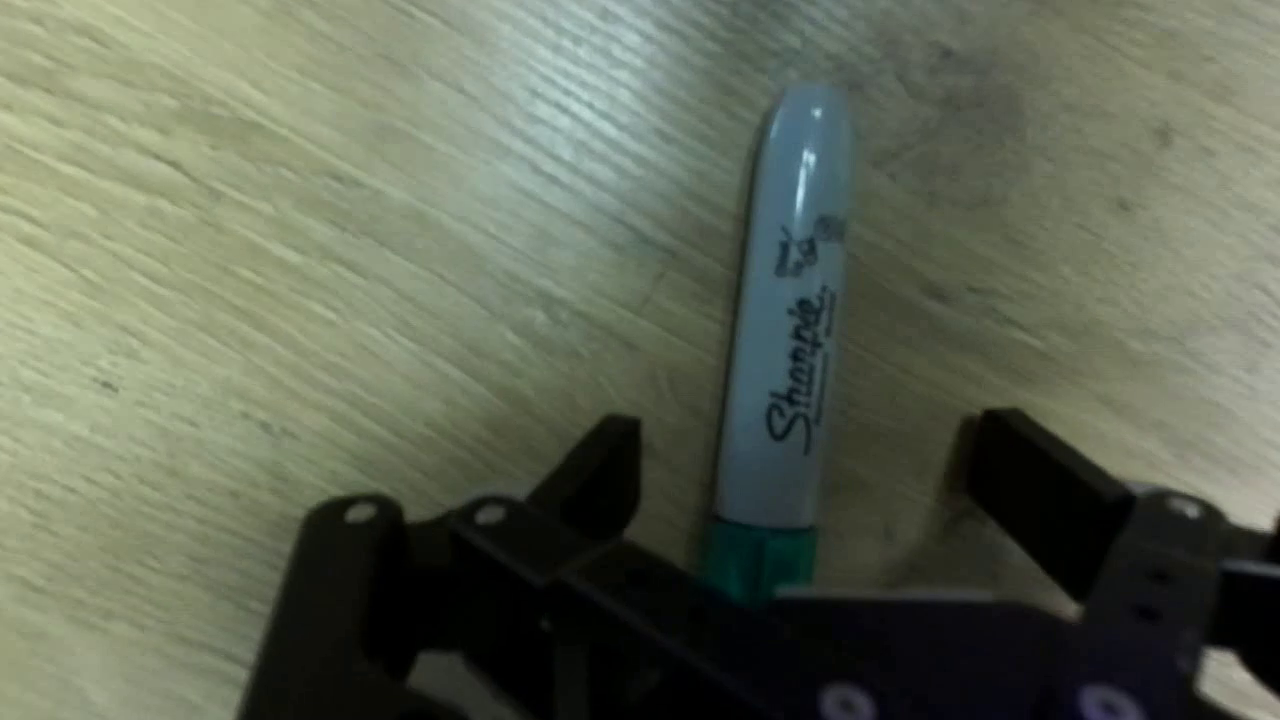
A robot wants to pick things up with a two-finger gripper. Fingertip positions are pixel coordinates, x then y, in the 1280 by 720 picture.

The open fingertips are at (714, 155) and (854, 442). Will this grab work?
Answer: No

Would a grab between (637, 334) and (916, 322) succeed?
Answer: Yes

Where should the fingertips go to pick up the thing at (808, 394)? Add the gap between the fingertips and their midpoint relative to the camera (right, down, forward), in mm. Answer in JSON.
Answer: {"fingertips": [[679, 324], [880, 344]], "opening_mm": 43, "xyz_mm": [29, -6, 155]}

